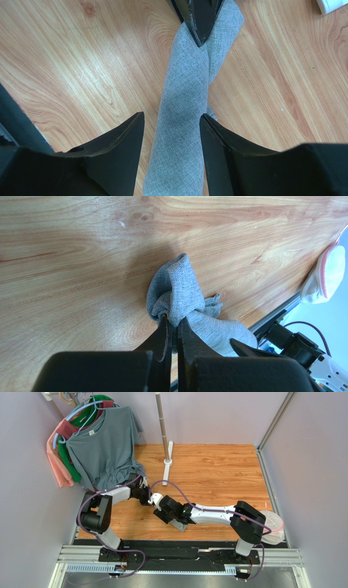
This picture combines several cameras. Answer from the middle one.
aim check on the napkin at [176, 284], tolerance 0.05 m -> yes
